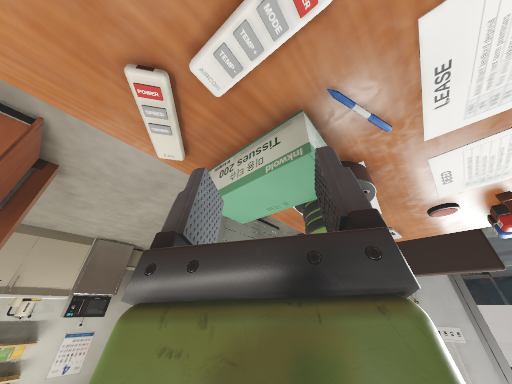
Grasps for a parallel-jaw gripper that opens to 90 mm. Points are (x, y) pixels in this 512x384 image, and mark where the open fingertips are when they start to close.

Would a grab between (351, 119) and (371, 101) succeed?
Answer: Yes

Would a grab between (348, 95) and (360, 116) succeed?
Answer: No

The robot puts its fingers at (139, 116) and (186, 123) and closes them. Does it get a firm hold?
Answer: Yes

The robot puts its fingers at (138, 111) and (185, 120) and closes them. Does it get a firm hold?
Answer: Yes

